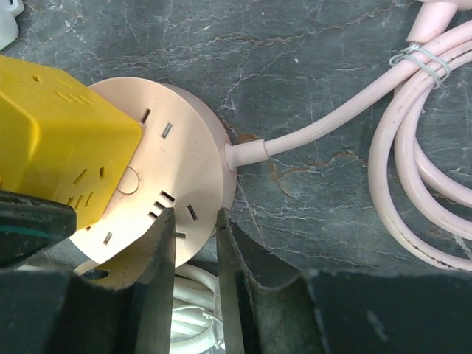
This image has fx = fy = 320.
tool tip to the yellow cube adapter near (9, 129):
3 inches
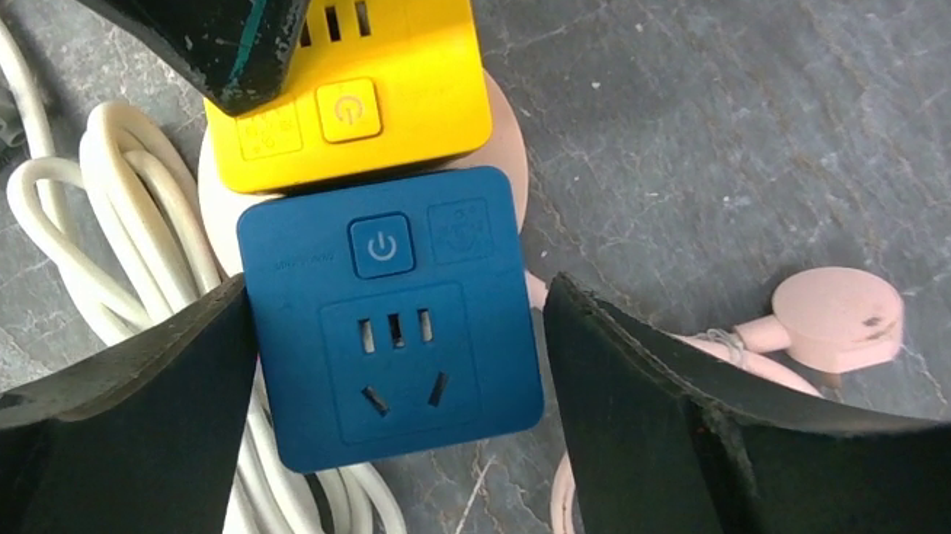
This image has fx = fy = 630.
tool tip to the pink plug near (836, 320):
6 inches
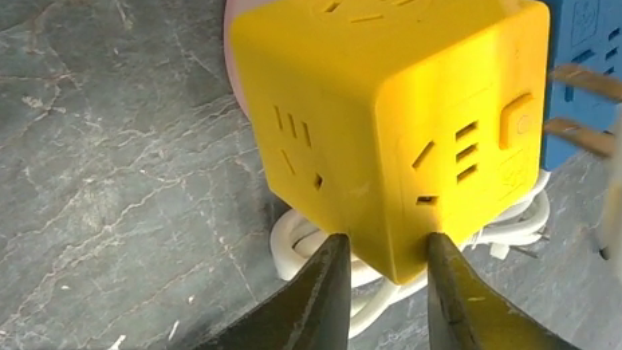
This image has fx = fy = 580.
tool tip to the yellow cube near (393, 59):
2 inches
